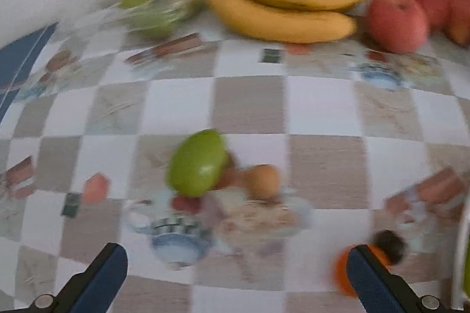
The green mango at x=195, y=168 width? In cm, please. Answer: Approximately 3.6 centimetres
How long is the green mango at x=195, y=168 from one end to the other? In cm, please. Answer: Approximately 5.2 centimetres
